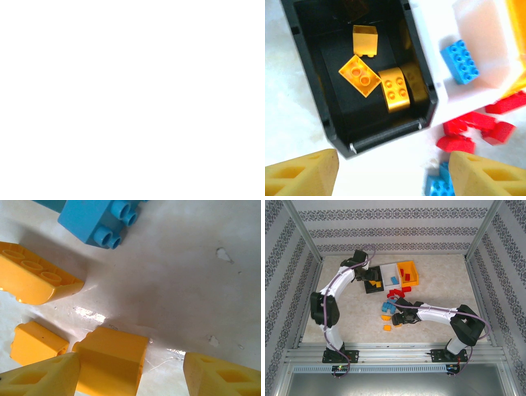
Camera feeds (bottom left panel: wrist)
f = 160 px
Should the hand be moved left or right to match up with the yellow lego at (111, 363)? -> left
